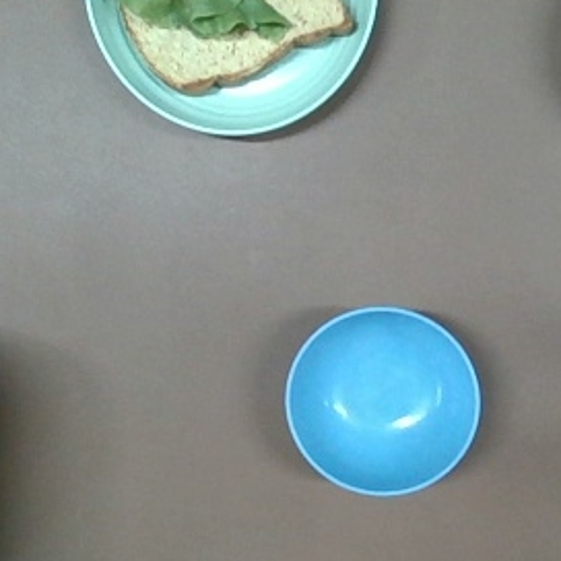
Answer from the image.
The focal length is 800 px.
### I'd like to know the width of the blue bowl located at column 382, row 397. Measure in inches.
About 5.5 in, judging by the image.

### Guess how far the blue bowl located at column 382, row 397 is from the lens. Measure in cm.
I'd estimate 60.1 cm.

